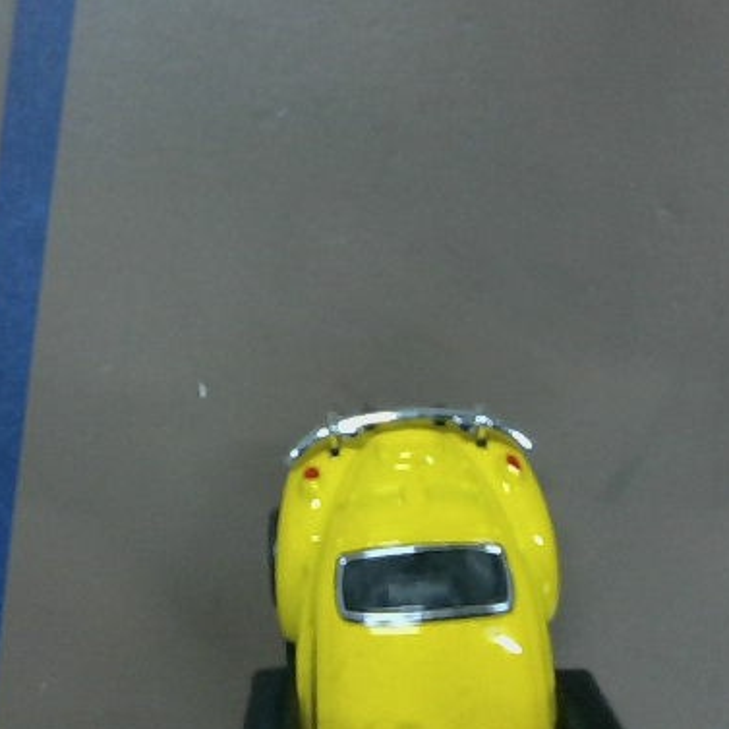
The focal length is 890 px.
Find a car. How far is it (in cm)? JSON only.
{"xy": [414, 548], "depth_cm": 13.6}
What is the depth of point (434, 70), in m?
0.16
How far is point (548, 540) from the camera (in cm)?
14.5
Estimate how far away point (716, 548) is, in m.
0.17
